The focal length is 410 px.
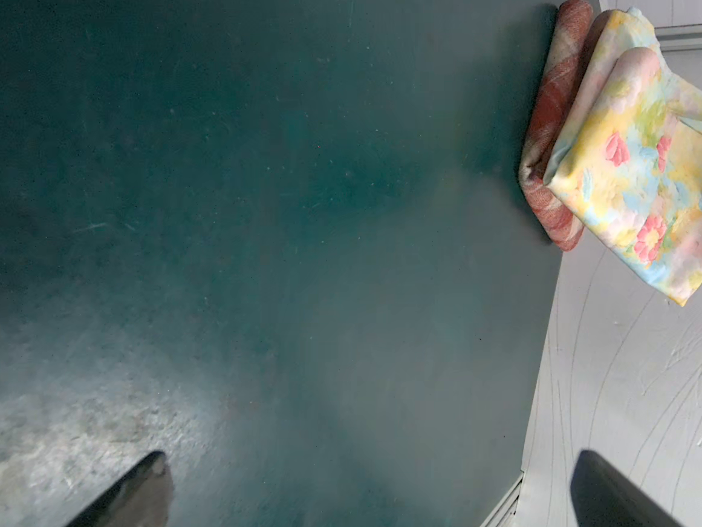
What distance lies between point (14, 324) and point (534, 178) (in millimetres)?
397

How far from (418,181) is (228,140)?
5.61 inches

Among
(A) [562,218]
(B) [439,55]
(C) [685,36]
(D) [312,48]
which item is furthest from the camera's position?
(C) [685,36]

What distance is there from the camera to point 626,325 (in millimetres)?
627

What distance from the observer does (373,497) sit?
30.6 cm

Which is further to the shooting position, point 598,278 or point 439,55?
point 598,278

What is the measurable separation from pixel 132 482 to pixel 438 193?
245 mm

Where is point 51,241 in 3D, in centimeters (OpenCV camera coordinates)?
(-8.6, -0.6, 12.1)

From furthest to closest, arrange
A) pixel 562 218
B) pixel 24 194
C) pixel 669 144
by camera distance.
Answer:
1. pixel 562 218
2. pixel 669 144
3. pixel 24 194

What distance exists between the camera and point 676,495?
58.3 cm

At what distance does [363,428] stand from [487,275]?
0.645 ft

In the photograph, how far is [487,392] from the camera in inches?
18.48

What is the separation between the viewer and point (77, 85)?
0.118 meters

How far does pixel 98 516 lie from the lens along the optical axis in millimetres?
77

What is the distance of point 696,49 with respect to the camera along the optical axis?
1.919 ft

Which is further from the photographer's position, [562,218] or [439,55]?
[562,218]

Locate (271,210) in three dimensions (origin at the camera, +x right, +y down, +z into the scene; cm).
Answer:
(-3.4, -2.2, 17.8)

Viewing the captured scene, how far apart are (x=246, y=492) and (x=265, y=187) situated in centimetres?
13.8

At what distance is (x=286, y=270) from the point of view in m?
0.192

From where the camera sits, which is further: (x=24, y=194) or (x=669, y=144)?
(x=669, y=144)

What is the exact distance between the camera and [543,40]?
39.2cm

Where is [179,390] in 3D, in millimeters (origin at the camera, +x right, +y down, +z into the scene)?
(-66, 46, 163)

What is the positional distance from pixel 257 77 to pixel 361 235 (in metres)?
0.098
